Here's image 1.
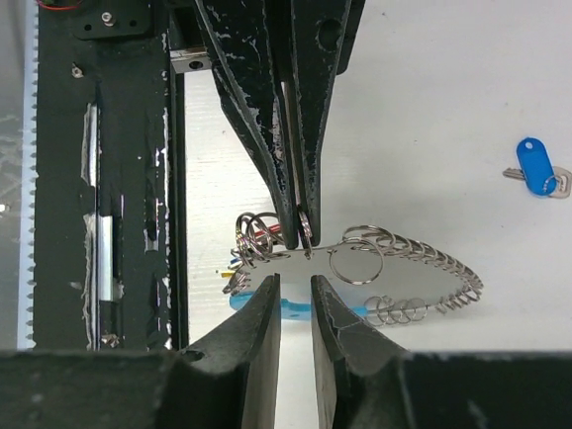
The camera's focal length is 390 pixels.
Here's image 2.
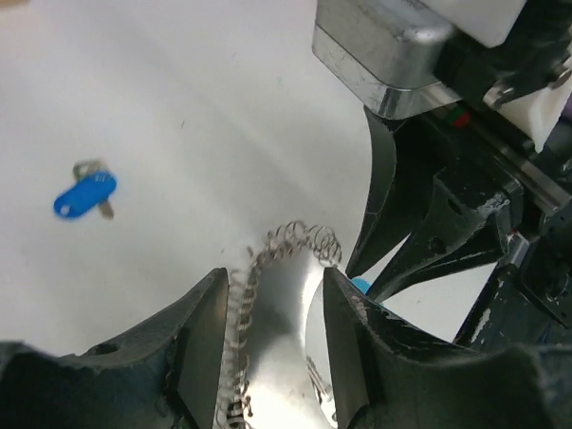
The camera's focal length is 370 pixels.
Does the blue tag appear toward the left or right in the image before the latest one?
Right.
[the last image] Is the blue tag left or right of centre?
Left.
